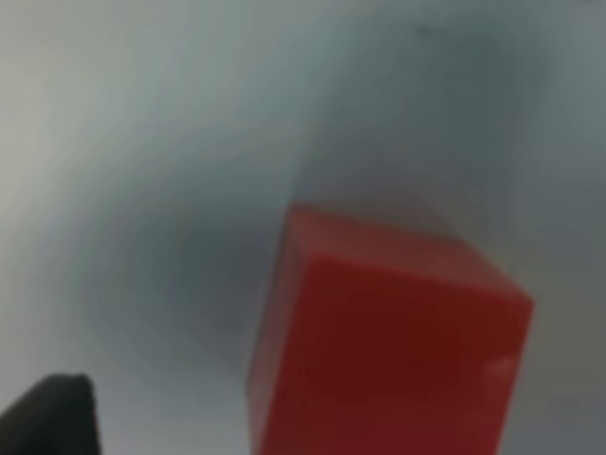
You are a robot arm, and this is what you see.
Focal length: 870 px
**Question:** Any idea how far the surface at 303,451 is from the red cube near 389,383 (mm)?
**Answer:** Approx. 18 millimeters.

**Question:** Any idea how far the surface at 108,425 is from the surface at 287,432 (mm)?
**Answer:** Approx. 57 millimeters.

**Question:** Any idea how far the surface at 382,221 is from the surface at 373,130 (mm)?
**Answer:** Approx. 19 millimeters.

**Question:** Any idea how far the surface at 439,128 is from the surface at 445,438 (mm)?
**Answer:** Approx. 65 millimeters.

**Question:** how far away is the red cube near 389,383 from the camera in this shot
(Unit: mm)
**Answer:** Approx. 145 millimeters.

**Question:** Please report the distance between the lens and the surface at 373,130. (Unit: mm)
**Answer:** Approx. 181 millimeters.

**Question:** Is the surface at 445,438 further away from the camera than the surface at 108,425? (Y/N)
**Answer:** N.

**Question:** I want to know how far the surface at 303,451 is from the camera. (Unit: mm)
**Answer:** Approx. 146 millimeters.

